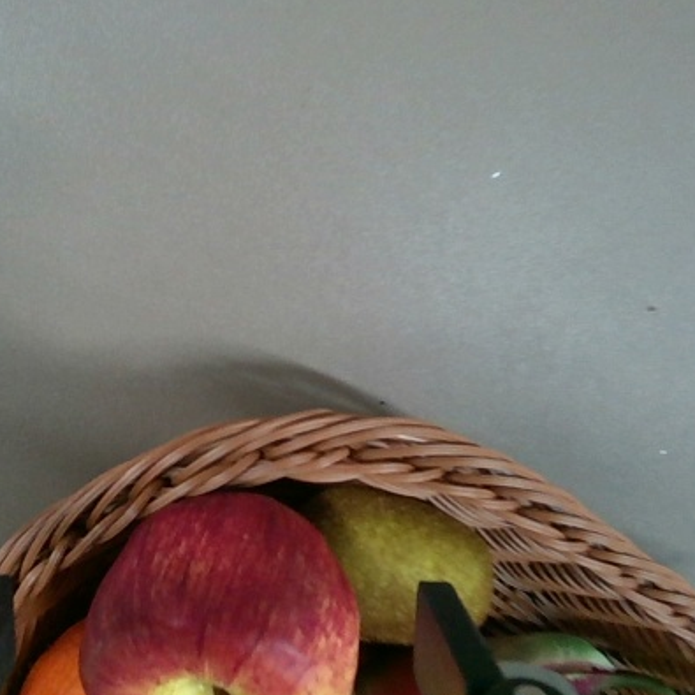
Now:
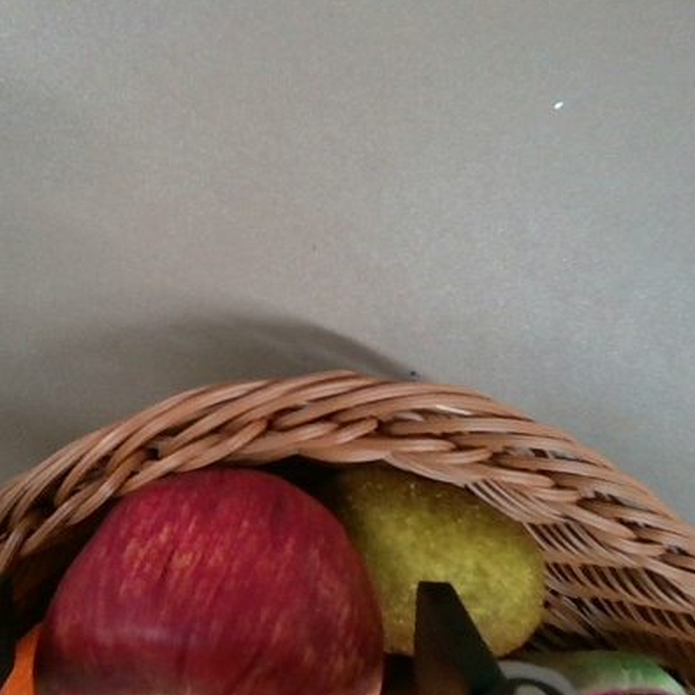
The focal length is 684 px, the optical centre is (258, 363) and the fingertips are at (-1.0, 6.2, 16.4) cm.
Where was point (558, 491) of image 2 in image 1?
[500, 502]
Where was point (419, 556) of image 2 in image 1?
[387, 559]
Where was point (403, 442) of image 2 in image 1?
[371, 466]
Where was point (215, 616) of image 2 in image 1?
[225, 608]
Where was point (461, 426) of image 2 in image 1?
[419, 451]
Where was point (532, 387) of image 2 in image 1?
[485, 411]
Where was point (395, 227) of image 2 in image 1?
[362, 280]
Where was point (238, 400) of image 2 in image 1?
[236, 436]
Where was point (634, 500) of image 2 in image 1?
[563, 507]
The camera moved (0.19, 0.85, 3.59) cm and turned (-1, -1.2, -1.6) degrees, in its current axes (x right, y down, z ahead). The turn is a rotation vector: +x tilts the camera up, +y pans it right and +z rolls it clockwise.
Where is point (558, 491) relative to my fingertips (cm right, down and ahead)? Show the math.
Match in image 1: (500, 502)
Lens distortion: small
Without the rotation = (500, 502) rotated by (1, 1.2, 1.6) degrees = (512, 498)
Parallax in x = 512 - 558 = -46 px
Pixels from centre = 512 - 258 = 254 px
Depth = (focal length * move right - pixels from centre * move ahead) / parallax = (684 * 0.19 - 254 * 3.59) / (-46) = (129.96 - 911.86) / (-46) = -781.9 / (-46) = 17.0 cm
Right of the camera = (x - centre x) * depth / focal length = (558 - 258) * 17.0 / 684 = 7.5 cm
Down from the camera = (y - centre y) * depth / focal length = (491 - 363) * 17.0 / 684 = 3.2 cm
From the fingertips = (right, down, depth) - fingertips = (7.5, 3.2, 17.0) - (-1.0, 6.2, 16.4) = (8.5, -3.0, 0.6) cm
Between the fingers? no
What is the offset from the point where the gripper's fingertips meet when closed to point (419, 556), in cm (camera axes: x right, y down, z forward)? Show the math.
Match in image 1: (387, 559)
Lens distortion: small
Without the rotation = (387, 559) rotated by (1, 1.2, 1.6) degrees = (396, 551)
Parallax in x = 396 - 419 = -23 px
Pixels from centre = 396 - 258 = 138 px
Depth = (focal length * move right - pixels from centre * move ahead) / parallax = (684 * 0.19 - 138 * 3.59) / (-23) = (129.96 - 495.42) / (-23) = -365.46 / (-23) = 15.9 cm
Right of the camera = (x - centre x) * depth / focal length = (419 - 258) * 15.9 / 684 = 3.7 cm
Down from the camera = (y - centre y) * depth / focal length = (556 - 363) * 15.9 / 684 = 4.5 cm
From the fingertips = (right, down, depth) - fingertips = (3.7, 4.5, 15.9) - (-1.0, 6.2, 16.4) = (4.7, -1.7, -0.5) cm
Between the fingers? maybe
